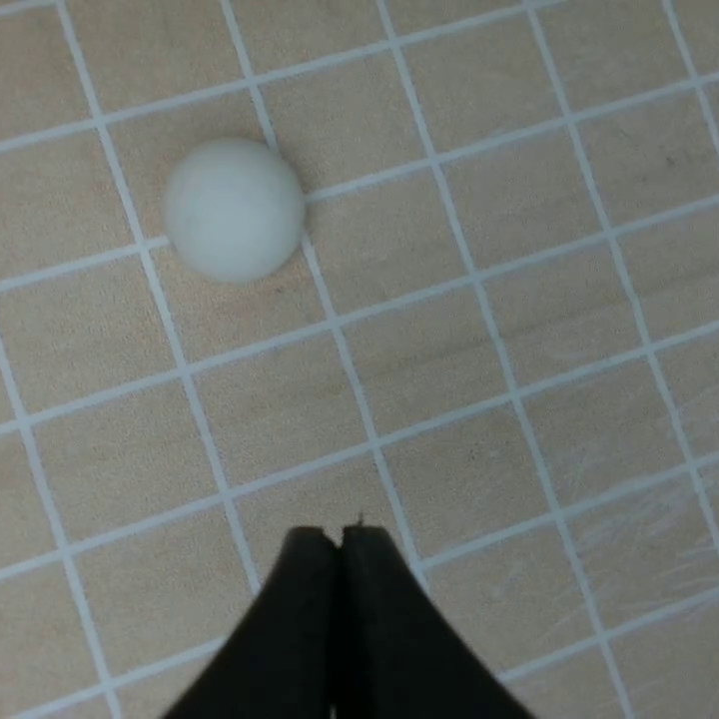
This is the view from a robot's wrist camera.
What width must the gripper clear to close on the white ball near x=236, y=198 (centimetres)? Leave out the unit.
3.9

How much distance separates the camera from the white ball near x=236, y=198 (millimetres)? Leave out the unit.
241

